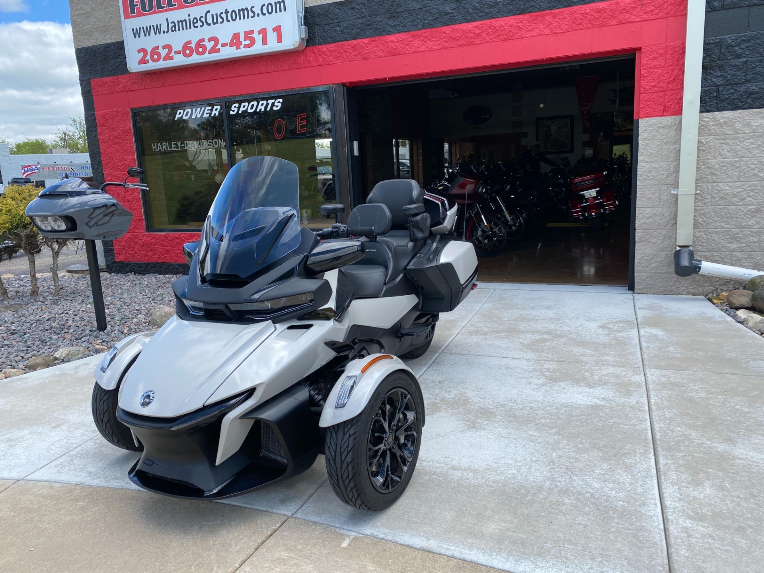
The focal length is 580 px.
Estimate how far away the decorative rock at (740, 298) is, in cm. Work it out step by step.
Endpoints: (725, 298), (751, 298)
True span ≈ 25.4 cm
Span in pixels = 751 - 725 = 26 px
Distance from the camera = focal length * true span / span in pixels = 580 * 25.4 / 26 = 566.6 cm
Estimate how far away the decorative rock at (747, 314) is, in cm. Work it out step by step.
Endpoints: (737, 318), (759, 314)
True span ≈ 21.2 cm
Span in pixels = sqrt((759 - 737)^2 + (318 - 314)^2) = 22 px
Distance from the camera = focal length * true span / span in pixels = 580 * 21.2 / 22 = 558.9 cm
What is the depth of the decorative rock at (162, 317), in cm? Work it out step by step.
Endpoints: (150, 325), (169, 307)
True span ≈ 27.4 cm
Span in pixels = sqrt((169 - 150)^2 + (325 - 307)^2) = 26 px
Distance from the camera = focal length * true span / span in pixels = 580 * 27.4 / 26 = 611.2 cm
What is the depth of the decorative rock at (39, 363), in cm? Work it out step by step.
Endpoints: (24, 366), (54, 358)
True span ≈ 26.9 cm
Span in pixels = sqrt((54 - 24)^2 + (366 - 358)^2) = 31 px
Distance from the camera = focal length * true span / span in pixels = 580 * 26.9 / 31 = 503.3 cm
